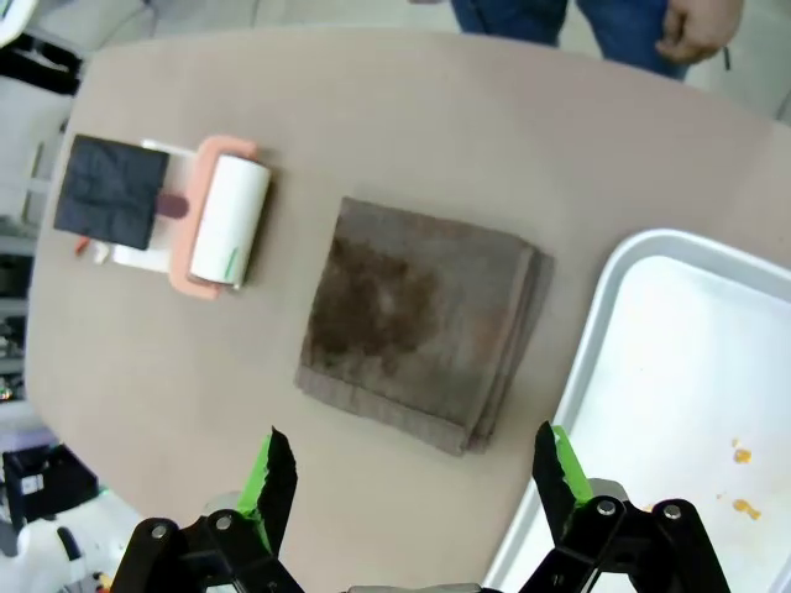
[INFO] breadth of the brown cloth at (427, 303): 0.167 m.
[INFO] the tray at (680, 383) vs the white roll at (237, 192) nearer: The tray.
